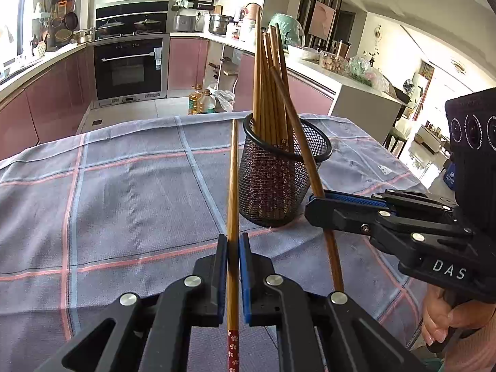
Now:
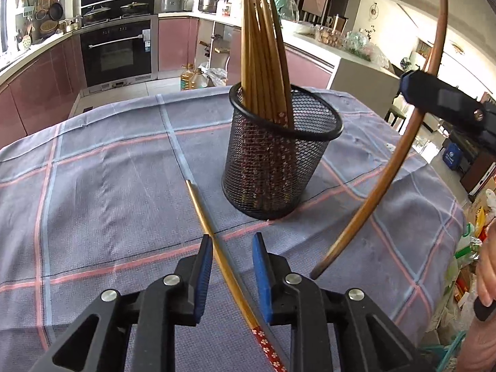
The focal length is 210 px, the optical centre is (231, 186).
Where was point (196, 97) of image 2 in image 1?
[210, 121]
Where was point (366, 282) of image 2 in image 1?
[353, 285]
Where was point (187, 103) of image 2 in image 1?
[202, 126]
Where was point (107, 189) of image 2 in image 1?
[133, 195]
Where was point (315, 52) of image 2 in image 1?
[318, 78]
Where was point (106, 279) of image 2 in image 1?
[132, 269]
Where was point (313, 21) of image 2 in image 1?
[319, 45]
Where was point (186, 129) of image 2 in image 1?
[202, 149]
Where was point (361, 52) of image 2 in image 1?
[363, 77]
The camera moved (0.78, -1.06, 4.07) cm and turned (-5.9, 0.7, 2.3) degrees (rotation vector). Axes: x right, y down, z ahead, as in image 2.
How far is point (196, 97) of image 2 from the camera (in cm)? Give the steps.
In image 1: (210, 121)
Lens distortion: too large to triangulate
Depth by eye ≈ 30.5 cm
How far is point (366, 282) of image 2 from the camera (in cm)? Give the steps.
In image 1: (353, 285)
Lens distortion: too large to triangulate
Depth by eye ≈ 15.2 cm
